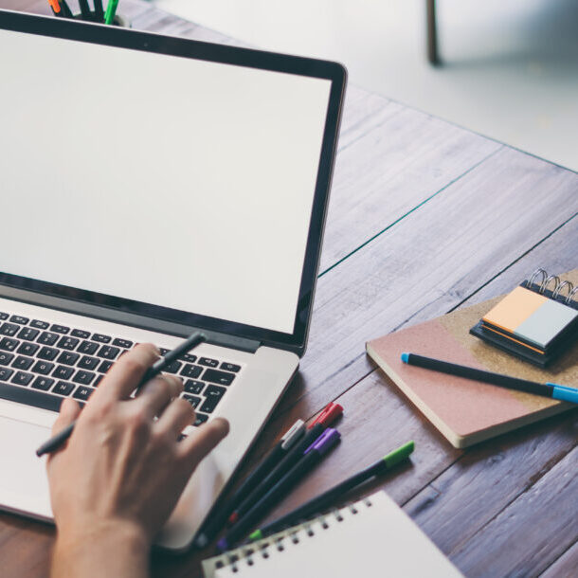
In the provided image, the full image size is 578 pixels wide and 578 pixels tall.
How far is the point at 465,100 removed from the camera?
2.79m

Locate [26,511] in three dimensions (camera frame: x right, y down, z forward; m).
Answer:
(-0.24, 0.20, 0.67)

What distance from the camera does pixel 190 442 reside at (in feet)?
2.14

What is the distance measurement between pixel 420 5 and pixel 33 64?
297 centimetres

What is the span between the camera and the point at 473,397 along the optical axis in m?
0.75

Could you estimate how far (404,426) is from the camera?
76 centimetres

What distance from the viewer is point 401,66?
304 centimetres

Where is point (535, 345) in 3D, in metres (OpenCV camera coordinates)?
(0.26, 0.06, 0.78)

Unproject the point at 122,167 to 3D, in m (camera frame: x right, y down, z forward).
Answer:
(-0.18, -0.13, 0.80)

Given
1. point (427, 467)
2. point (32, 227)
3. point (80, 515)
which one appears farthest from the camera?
point (32, 227)

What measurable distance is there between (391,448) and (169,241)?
1.08 ft

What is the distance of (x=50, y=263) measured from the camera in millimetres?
872

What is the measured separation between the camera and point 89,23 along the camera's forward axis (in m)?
0.77

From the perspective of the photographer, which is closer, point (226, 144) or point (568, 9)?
point (226, 144)

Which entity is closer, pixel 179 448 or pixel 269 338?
pixel 179 448

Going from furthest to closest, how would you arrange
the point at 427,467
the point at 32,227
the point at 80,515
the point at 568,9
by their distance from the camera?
the point at 568,9
the point at 32,227
the point at 427,467
the point at 80,515

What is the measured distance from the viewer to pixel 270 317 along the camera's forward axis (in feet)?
2.60

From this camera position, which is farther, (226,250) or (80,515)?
(226,250)

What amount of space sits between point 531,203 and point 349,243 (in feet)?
0.89

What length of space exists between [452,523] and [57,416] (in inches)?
16.0

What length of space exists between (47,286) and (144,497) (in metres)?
0.36

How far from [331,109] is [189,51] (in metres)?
0.16

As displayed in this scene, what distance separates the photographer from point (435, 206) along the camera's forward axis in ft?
3.46
